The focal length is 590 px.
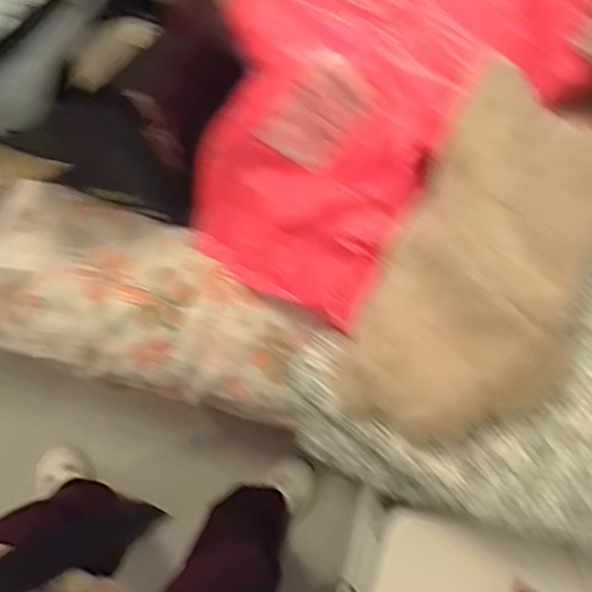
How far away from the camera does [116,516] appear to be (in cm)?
115.5

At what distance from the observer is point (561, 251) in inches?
19.04

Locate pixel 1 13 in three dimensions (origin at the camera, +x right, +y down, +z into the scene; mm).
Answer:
(-404, -391, 837)

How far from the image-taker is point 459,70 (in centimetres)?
56.5

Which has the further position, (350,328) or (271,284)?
(271,284)

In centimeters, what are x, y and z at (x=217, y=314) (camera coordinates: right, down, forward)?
(-10.1, 2.4, 79.2)

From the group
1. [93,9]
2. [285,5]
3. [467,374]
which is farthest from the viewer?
[93,9]

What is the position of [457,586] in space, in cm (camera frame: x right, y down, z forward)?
(21.0, 37.4, 77.2)

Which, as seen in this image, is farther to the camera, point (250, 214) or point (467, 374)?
point (250, 214)

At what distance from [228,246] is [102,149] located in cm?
18.5

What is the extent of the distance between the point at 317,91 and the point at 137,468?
1630 millimetres

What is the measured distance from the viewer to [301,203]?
676 millimetres

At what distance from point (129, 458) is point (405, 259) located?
1625mm

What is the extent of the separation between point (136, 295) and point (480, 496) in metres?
0.498

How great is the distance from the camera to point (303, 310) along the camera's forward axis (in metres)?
0.751

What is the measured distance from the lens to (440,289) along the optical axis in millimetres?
525

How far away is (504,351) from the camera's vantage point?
0.496 metres

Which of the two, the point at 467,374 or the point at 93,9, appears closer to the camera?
the point at 467,374

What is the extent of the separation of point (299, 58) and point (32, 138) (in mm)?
308

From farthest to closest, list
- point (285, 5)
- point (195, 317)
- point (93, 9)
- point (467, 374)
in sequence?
1. point (195, 317)
2. point (93, 9)
3. point (285, 5)
4. point (467, 374)

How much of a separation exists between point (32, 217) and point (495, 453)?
25.91 inches

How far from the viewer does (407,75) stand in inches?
22.56

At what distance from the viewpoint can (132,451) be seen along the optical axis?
6.426 ft
